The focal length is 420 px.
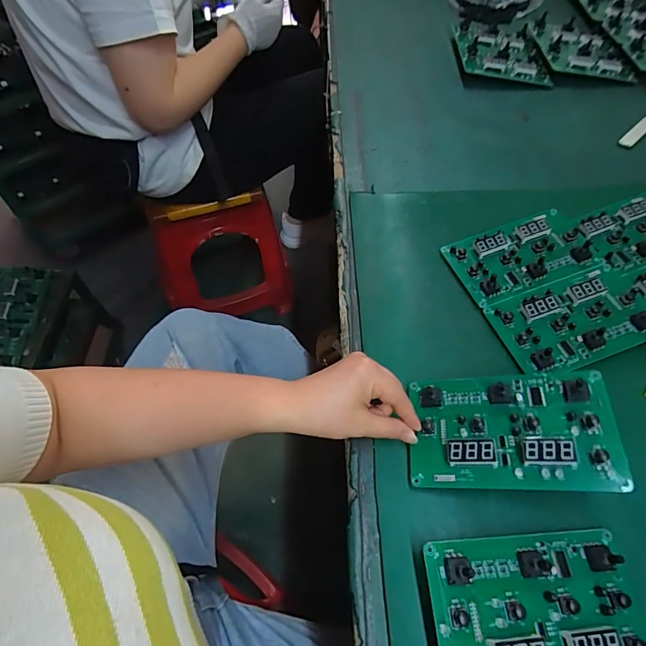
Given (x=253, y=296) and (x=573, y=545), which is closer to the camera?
(x=573, y=545)

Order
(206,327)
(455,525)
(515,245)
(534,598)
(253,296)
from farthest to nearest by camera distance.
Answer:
1. (253,296)
2. (206,327)
3. (515,245)
4. (455,525)
5. (534,598)

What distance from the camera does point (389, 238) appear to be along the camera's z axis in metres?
0.553

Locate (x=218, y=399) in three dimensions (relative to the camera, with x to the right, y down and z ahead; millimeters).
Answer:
(-87, 64, 349)

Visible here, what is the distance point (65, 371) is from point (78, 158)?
3.635ft

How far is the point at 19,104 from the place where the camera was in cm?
105.6

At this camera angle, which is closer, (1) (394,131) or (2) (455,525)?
(2) (455,525)

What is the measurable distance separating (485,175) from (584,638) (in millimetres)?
564

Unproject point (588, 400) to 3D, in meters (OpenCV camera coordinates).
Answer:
(0.229, 0.067, 0.361)

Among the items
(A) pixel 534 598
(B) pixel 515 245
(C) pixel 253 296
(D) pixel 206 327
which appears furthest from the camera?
(C) pixel 253 296

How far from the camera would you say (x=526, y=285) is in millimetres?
497

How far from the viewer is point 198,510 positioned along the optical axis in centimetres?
52.2

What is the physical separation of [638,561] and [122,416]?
1.445 ft

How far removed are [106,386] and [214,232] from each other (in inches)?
28.45

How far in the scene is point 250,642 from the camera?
467mm

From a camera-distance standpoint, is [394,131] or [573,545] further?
[394,131]

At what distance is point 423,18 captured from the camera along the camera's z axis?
3.087 ft

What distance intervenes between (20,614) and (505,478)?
1.083 feet

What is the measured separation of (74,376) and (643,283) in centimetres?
61.4

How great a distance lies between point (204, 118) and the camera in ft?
2.546

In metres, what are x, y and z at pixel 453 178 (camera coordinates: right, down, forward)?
(0.196, -0.217, 0.629)

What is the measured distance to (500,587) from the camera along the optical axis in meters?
0.320

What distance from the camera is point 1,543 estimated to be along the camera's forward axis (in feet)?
0.610
